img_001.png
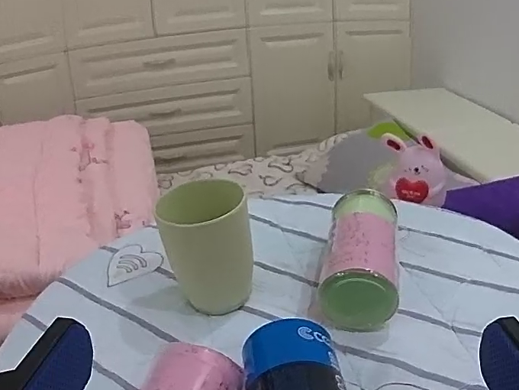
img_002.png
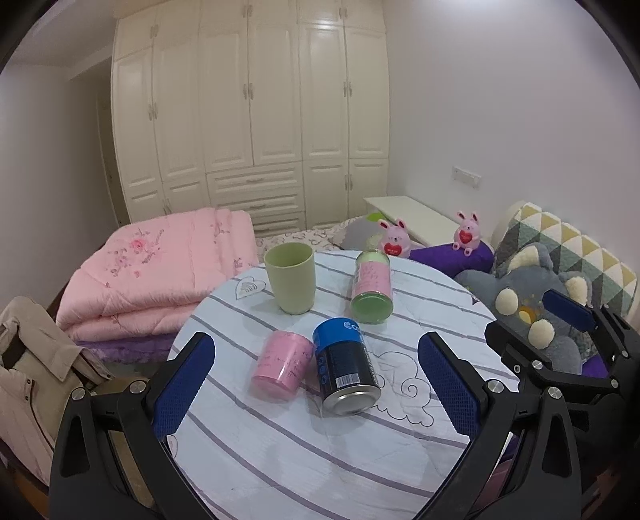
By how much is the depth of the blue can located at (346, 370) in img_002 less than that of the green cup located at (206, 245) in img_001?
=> 121 mm
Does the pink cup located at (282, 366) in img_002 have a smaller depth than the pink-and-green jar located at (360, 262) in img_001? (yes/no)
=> yes
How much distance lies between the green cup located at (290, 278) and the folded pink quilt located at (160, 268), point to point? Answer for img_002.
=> 746 mm
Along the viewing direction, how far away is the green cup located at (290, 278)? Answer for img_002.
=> 356 mm
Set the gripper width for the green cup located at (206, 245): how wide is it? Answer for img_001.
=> 70 mm
